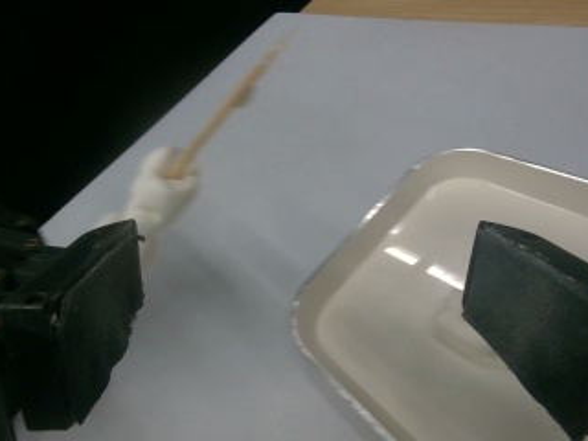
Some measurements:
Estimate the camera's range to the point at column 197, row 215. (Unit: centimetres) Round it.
33cm.
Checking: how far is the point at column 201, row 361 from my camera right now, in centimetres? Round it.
24cm.
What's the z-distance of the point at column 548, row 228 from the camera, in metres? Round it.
0.21m.
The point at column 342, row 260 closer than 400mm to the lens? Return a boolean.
True
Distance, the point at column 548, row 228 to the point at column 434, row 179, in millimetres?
65mm.
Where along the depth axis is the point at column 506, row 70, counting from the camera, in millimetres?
291mm.
